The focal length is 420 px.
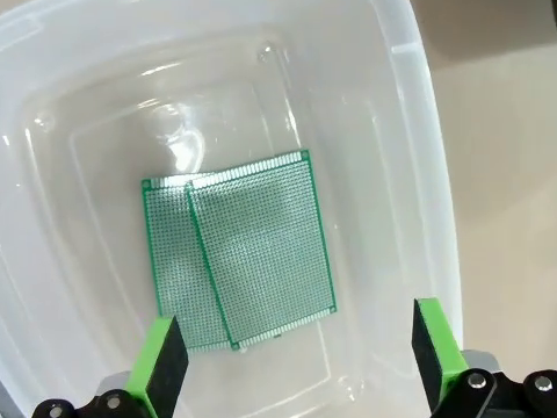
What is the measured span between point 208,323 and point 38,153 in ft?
0.496

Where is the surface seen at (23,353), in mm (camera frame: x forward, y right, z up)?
(155, -113, -63)

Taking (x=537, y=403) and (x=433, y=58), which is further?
(x=433, y=58)

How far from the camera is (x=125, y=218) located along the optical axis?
0.779ft

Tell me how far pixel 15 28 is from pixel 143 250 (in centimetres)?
15.6

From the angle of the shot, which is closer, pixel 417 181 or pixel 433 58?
pixel 417 181

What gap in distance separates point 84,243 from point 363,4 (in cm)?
20.0

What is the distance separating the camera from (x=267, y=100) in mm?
249

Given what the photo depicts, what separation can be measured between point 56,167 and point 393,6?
0.642ft

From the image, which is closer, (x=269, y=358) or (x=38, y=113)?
(x=38, y=113)

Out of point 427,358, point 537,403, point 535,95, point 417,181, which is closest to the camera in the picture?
point 537,403

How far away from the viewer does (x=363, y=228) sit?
10.73 inches

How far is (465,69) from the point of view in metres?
0.292

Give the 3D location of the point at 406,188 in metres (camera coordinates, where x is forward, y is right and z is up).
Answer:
(0.204, 0.064, 0.010)

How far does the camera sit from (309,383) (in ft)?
1.011

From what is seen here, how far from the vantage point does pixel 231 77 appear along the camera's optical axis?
0.784ft

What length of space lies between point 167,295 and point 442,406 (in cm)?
20.0

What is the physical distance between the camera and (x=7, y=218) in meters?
0.212

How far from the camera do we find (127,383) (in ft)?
0.354

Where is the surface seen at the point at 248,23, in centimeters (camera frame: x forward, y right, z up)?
(23.3, -1.8, 11.0)

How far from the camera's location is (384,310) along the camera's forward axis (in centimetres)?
27.5

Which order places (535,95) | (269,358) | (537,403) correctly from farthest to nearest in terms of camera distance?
1. (535,95)
2. (269,358)
3. (537,403)

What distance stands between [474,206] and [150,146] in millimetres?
257
